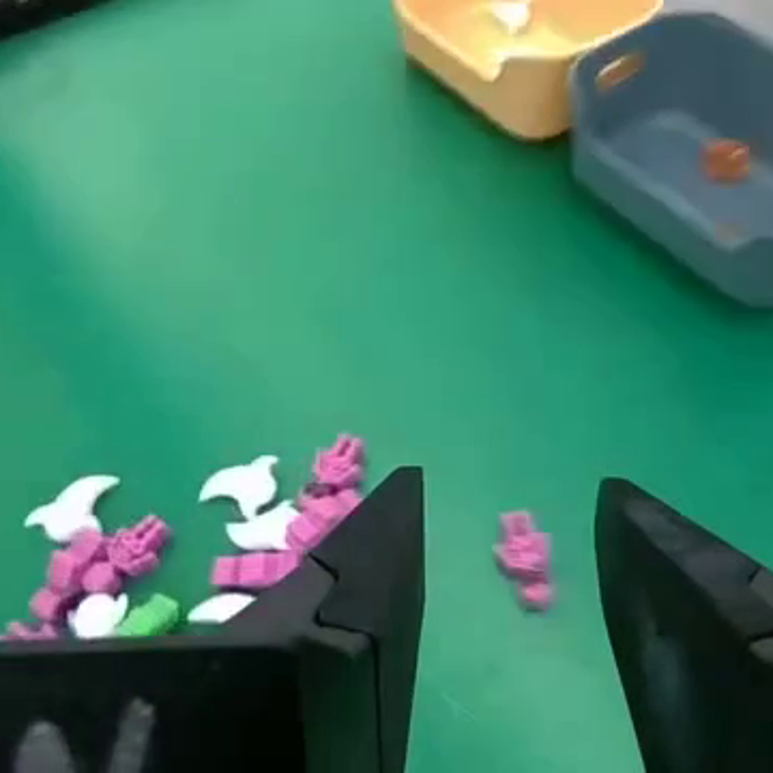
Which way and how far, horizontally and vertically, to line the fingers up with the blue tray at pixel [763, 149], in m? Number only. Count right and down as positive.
+0.147, -0.045

